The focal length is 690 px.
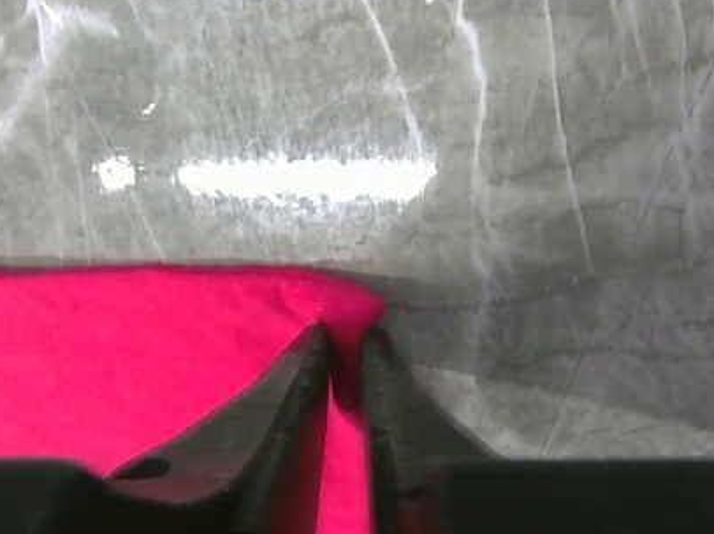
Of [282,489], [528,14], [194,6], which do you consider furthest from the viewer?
[194,6]

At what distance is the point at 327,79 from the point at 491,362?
0.065 metres

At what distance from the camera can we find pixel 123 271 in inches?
6.91

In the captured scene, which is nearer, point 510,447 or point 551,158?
point 551,158

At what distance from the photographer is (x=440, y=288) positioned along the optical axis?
0.456 feet

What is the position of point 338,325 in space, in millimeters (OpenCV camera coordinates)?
(-4, 13, 153)

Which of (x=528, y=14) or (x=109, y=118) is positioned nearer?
(x=528, y=14)

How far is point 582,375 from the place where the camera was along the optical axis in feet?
0.444

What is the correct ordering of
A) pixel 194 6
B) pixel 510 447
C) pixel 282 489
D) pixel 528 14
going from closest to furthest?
pixel 282 489 → pixel 528 14 → pixel 194 6 → pixel 510 447

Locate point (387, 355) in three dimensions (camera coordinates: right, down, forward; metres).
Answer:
(0.005, 0.016, 0.123)

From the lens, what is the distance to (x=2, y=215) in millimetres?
185

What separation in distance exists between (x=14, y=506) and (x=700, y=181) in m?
0.106

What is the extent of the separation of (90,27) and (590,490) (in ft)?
0.465

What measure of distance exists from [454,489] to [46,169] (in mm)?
161

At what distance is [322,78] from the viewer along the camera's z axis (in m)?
0.127

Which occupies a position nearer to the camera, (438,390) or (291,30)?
(291,30)

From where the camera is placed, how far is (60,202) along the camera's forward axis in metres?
0.173

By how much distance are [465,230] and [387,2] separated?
0.142ft

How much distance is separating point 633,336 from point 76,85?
0.417ft

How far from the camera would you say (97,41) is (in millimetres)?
144

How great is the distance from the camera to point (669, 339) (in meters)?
0.124

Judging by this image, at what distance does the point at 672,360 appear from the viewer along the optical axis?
0.126m

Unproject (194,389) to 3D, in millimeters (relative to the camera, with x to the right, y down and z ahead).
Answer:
(-44, 33, 188)
